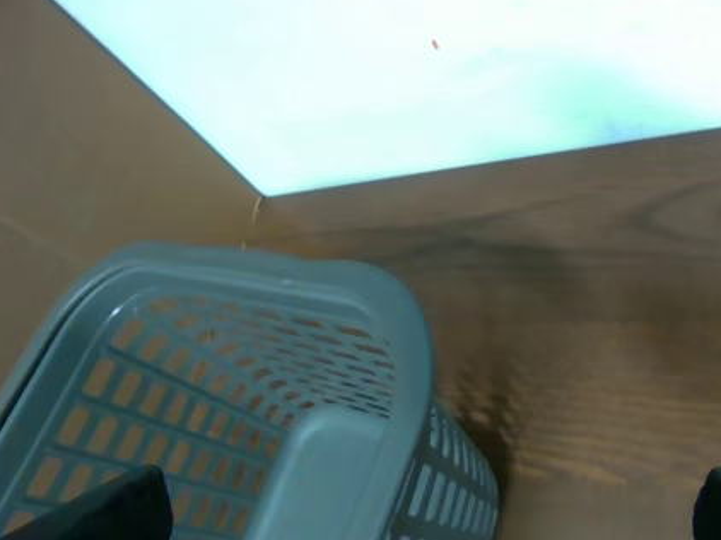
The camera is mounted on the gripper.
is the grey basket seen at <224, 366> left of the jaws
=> yes
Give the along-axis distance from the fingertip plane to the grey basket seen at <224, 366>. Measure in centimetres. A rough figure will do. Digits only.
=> 33
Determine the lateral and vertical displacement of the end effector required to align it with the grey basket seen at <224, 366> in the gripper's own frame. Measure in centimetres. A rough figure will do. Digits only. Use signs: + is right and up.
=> -17, -18
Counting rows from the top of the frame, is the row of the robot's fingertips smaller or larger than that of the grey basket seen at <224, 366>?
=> larger
